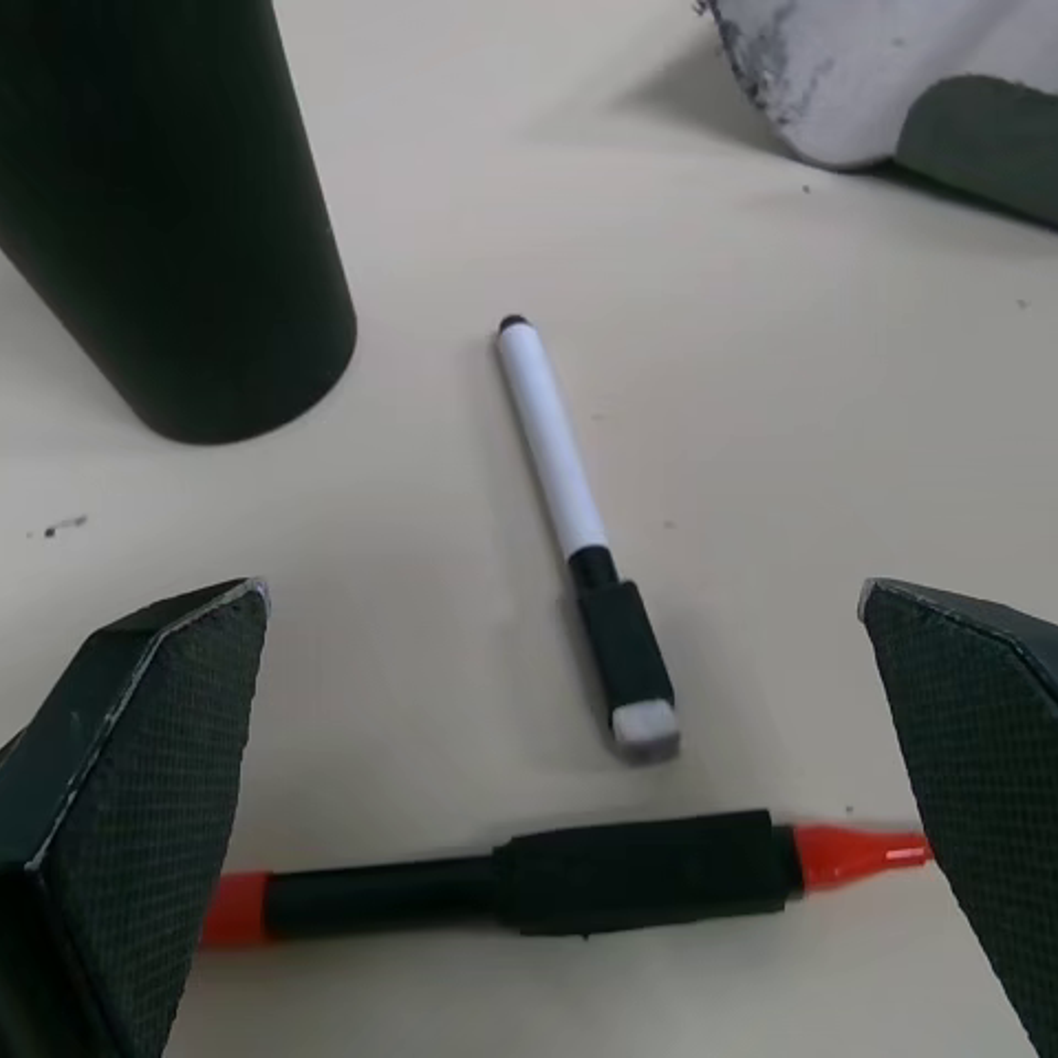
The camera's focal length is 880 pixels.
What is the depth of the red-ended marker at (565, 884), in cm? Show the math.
Real size ≈ 1.5 cm
Edge pixels: (559, 830), (571, 933)
Size in pixels = √((571 - 559)² + (933 - 830)²) = 104 px
Depth = focal length × real size / size in pixels = 880 × 1.5 / 104 = 12.7 cm
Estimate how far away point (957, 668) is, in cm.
8.2
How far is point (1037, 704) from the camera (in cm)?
7.0
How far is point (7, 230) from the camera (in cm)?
16.9
